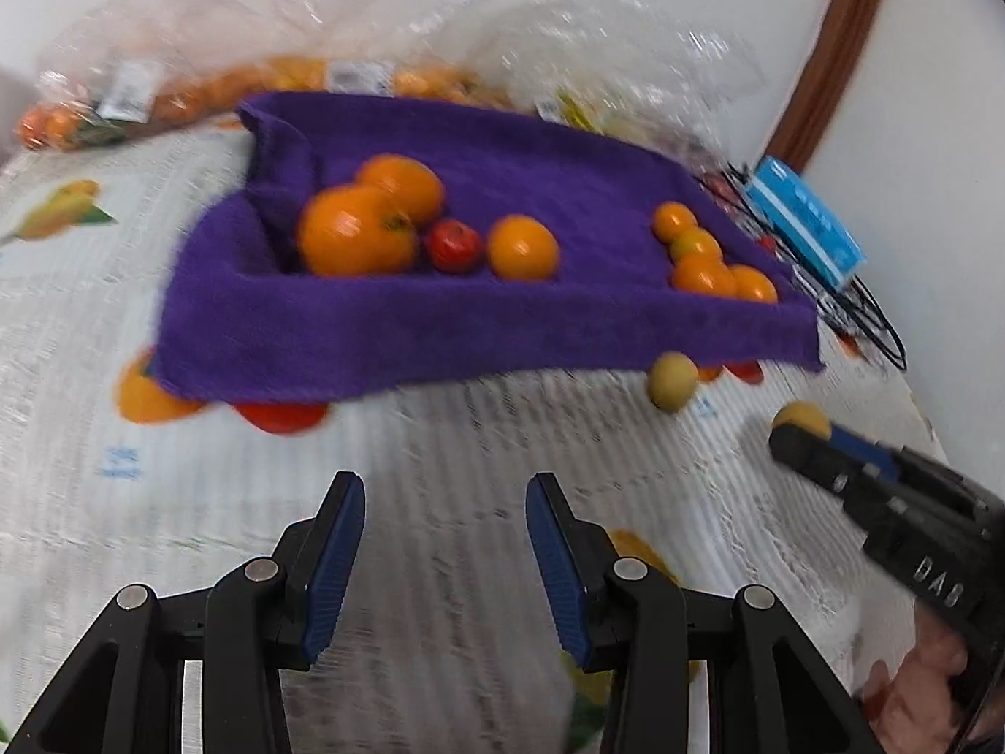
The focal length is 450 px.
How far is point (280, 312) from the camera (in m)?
0.128
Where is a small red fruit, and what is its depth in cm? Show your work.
Location: (451, 243)
Edges: (429, 232), (478, 264)
Apparent size = sqrt((478 - 429)^2 + (264 - 232)^2) = 59 px
Real size: about 2.6 cm
Distance from the camera = focal length * real size / apparent size = 450 * 2.6 / 59 = 19.8 cm
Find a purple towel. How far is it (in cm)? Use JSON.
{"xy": [248, 326], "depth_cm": 12.9}
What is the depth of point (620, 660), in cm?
6.1
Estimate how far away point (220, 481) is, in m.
0.121
